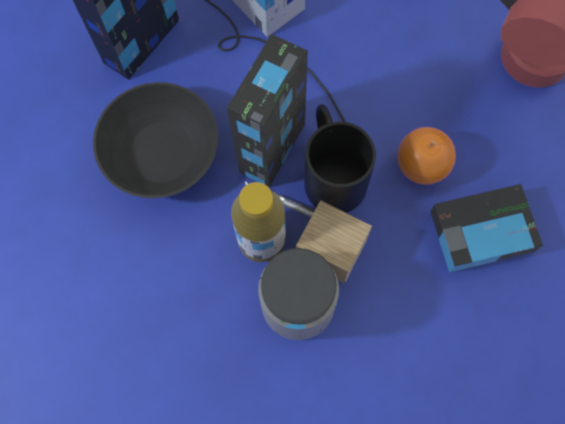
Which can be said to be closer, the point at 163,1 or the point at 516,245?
the point at 516,245

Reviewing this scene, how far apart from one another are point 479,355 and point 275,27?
16.94 inches

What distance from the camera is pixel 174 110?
0.839 m

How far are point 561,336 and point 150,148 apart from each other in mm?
480

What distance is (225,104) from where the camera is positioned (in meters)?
0.856

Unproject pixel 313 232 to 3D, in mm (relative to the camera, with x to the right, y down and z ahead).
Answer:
(31, 21, 752)

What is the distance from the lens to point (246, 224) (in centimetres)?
69.8

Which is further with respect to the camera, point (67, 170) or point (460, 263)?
point (67, 170)

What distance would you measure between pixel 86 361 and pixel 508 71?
560mm

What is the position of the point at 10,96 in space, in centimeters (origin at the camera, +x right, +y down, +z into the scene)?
(-31.1, -13.2, 86.3)

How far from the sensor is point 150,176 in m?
0.827

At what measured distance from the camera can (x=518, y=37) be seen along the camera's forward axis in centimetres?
60.0

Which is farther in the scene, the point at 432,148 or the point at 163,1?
the point at 163,1

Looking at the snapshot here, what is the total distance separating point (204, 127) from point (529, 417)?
1.476 feet

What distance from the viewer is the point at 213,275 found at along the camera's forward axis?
797mm

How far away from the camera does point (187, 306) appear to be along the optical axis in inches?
31.00

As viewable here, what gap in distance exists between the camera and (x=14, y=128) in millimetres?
851

